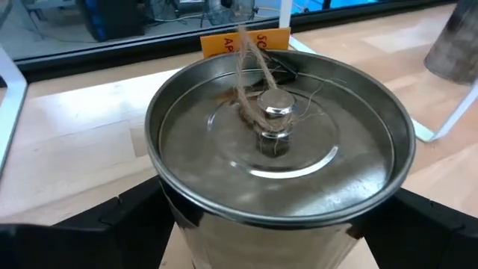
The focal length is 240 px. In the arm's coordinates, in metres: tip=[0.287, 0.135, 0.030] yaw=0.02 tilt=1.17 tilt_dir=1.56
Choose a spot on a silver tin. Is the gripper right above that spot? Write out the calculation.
Silver tin: pixel (278, 161)
Spot straight below the gripper: (263, 179)
Error right in the image ≈ 0.002 m
Error up in the image ≈ -0.009 m (as if seen from straight overhead; perspective puts the point's pixel above the landing spot)
Image right, in the arm's axes = (cos(yaw), sin(yaw)) = (cos(0.02), sin(0.02)) = (1.000, 0.020)
Image up, in the arm's axes = (-sin(yaw), cos(yaw)) = (-0.020, 1.000)
Move = error right · image right + error up · image up = 0.002 · (1.000, 0.020) + (-0.009) · (-0.020, 1.000) = (0.002, -0.009) m
Target = tip + move = (0.287, 0.135) + (0.002, -0.009) = (0.289, 0.126) m
Distance to move = √(0.002² + (-0.009)²) = 0.009 m
Lined up (within 0.02 m)? 0.009 < 0.02, so yes
